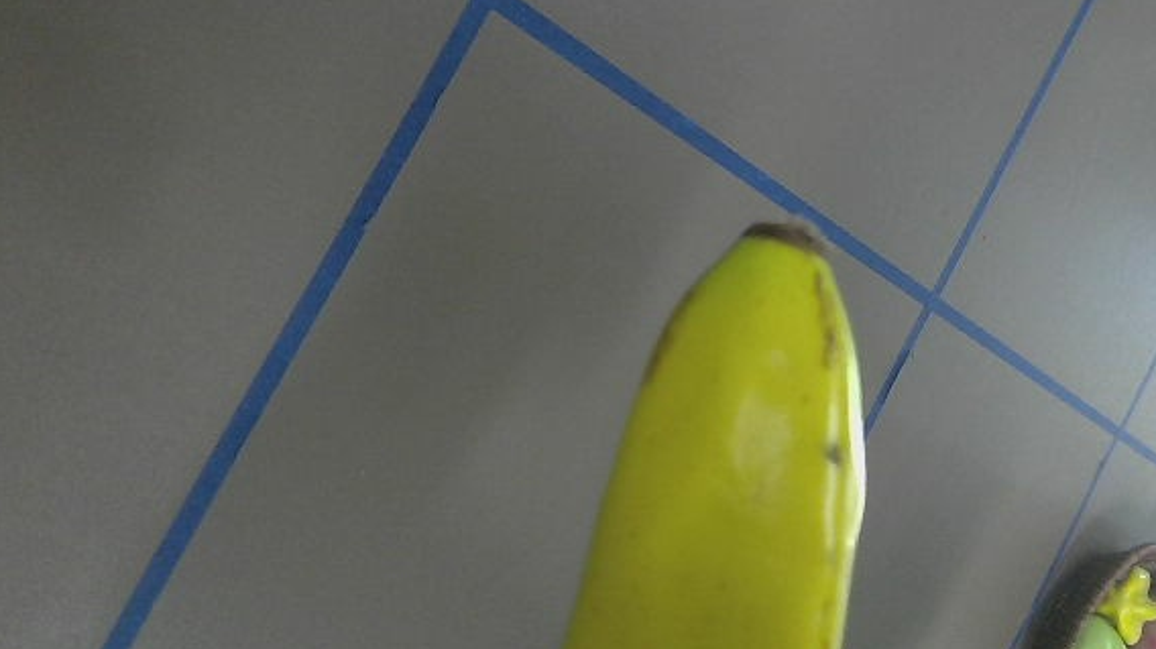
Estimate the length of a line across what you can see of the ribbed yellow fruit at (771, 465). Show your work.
Physical size: about 3.4 cm
Edge pixels: (622, 442), (863, 479)
Apparent size = sqrt((863 - 622)^2 + (479 - 442)^2) = 244 px
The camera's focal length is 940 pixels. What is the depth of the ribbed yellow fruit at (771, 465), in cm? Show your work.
Distance = focal length * physical size / apparent size = 940 * 3.4 / 244 = 13.1 cm
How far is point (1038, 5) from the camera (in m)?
0.605
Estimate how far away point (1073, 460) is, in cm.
83.9
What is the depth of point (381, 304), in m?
0.382
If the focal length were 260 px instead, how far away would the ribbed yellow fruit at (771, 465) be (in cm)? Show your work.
Distance = focal length * physical size / apparent size = 260 * 3.4 / 244 = 3.6 cm
